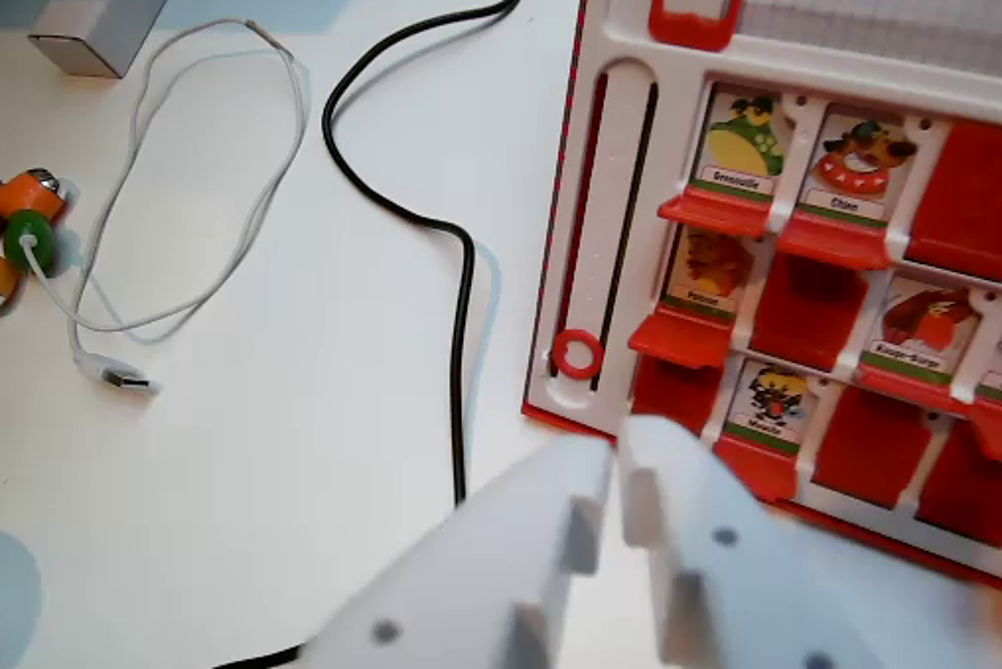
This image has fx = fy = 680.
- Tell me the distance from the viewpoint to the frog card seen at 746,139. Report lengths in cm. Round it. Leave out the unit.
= 20
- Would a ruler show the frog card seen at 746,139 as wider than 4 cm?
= No.
